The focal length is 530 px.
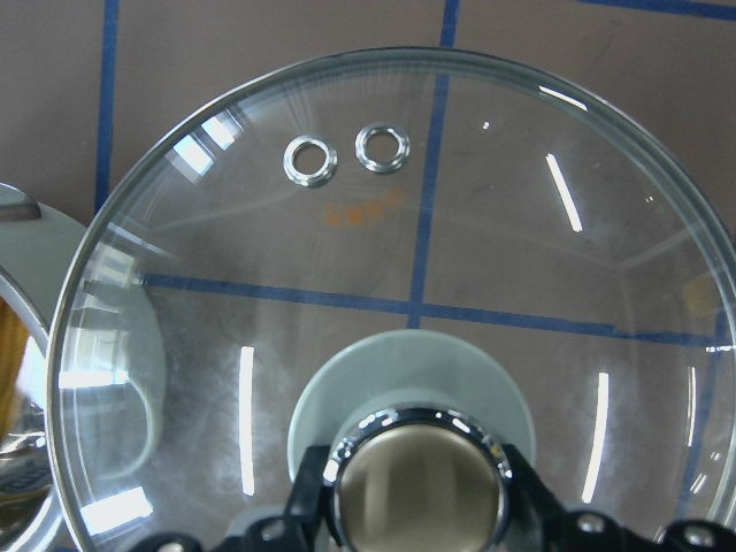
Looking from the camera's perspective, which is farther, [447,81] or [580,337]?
[580,337]

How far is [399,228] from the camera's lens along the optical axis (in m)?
0.364

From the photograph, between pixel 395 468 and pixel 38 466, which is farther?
pixel 38 466

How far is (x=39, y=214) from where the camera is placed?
337mm

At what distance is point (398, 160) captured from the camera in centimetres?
25.0

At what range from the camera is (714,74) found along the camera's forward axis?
381mm

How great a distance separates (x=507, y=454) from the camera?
14.6 cm

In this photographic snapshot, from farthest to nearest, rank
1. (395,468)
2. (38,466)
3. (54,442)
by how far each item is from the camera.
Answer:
(38,466)
(54,442)
(395,468)

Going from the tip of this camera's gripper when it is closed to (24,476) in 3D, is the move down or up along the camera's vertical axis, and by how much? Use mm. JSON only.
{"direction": "down", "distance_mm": 80}

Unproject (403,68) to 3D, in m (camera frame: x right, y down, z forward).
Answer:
(0.009, -0.069, 0.180)

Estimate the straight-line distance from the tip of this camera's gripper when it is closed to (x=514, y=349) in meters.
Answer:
0.261

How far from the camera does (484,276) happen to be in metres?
0.401

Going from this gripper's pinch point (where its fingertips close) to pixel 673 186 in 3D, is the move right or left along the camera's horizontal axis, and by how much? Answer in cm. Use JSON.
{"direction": "right", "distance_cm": 8.9}

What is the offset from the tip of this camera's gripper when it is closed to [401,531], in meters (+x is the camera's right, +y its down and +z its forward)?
(-0.005, 0.000, -0.037)

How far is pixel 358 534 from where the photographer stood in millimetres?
123

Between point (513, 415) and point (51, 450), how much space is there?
0.155m

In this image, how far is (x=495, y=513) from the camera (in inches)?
4.92

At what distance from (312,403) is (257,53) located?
1.018ft

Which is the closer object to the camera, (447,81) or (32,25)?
(447,81)

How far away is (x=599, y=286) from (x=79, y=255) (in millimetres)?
321

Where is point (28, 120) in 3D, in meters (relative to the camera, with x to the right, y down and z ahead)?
(-0.256, -0.112, 0.390)

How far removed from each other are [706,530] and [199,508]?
0.634 feet

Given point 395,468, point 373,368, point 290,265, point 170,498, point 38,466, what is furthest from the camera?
point 38,466

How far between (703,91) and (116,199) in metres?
0.397

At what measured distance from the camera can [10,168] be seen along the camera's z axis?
39.4 cm

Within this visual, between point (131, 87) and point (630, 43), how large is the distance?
14.22 inches

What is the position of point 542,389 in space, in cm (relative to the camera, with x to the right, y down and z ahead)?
(12.7, 8.8, 40.2)
